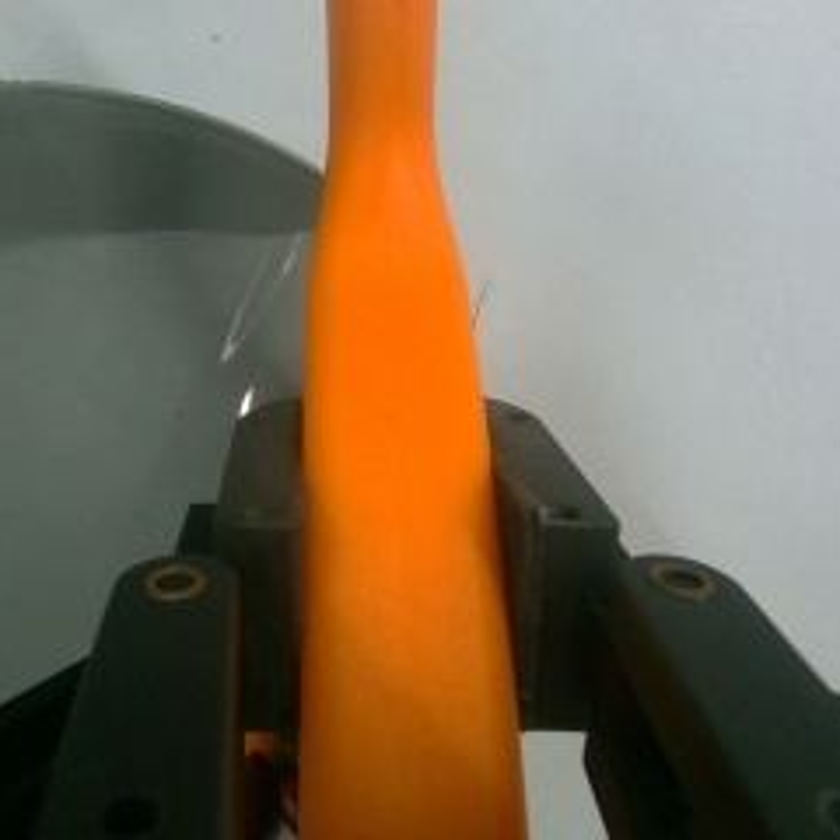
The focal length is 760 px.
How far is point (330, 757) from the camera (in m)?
0.073
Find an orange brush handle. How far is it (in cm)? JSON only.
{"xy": [397, 404], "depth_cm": 9.2}
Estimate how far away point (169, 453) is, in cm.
16.3
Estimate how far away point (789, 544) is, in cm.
15.7
